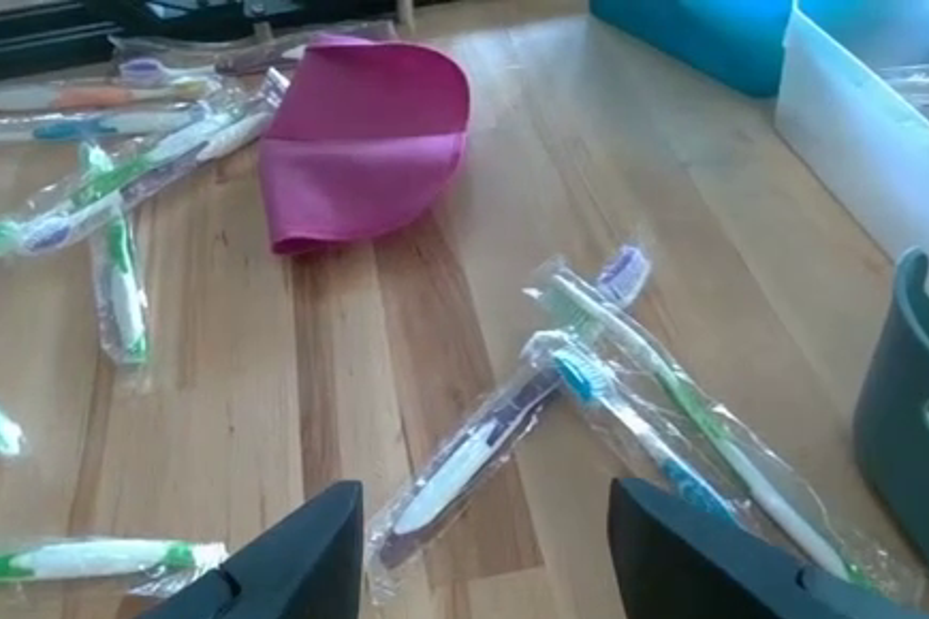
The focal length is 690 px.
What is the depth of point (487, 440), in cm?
28.3
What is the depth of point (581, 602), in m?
0.244
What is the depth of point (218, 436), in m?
0.301
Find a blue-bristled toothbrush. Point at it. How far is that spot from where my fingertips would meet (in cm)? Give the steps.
Where the fingertips would meet: at (499, 500), depth ≈ 10.9 cm
Blue-bristled toothbrush: at (573, 302), depth ≈ 30.9 cm
Forward = object depth − fingertip depth = 30.9 − 10.9 = 20.0 cm
Right of the fingertips ≈ 5.2 cm
Down from the fingertips ≈ -5.4 cm
Distance = √(forward² + right² + down²) = √(20.0² + 5.2² + (-5.4)²) = 21.4 cm
